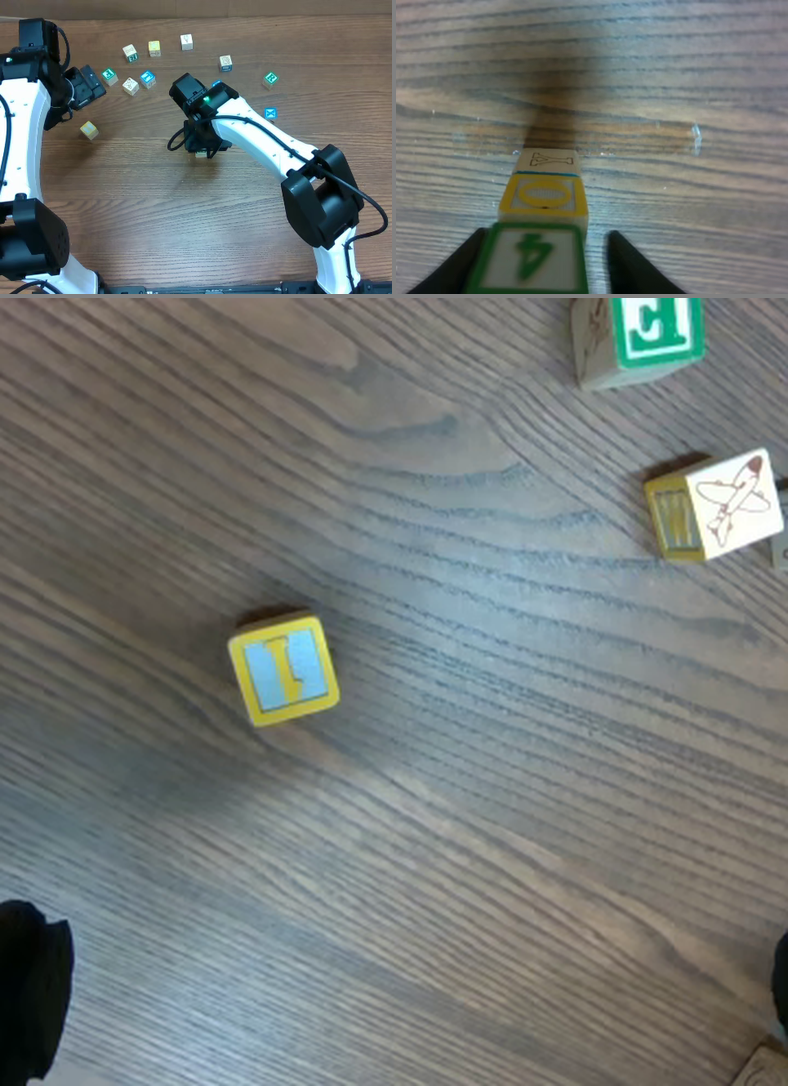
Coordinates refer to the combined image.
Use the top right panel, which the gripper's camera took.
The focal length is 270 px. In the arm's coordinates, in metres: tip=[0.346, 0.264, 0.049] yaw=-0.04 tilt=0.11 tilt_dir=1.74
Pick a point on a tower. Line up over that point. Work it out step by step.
Tower: pixel (544, 197)
Going straight down, the gripper lands at: (559, 177)
Offset right in the image: about -0.004 m
Offset up in the image: about 0.015 m (as if seen from straight overhead; perspective puts the point's pixel below the landing spot)
Image right, in the arm's axes = (cos(yaw), sin(yaw)) = (cos(-0.04), sin(-0.04)) = (0.999, -0.040)
Image up, in the arm's axes = (-sin(yaw), cos(yaw)) = (0.040, 0.999)
Move = offset right * image right + offset up * image up = -0.004 * (0.999, -0.040) + 0.015 * (0.040, 0.999) = (-0.003, 0.015) m
New position = tip + move = (0.346, 0.264) + (-0.003, 0.015) = (0.343, 0.279) m
Length of the move = sqrt((-0.003)^2 + 0.015^2) = 0.015 m
Lined up already (within 0.02 m)? 0.015 < 0.02, so yes
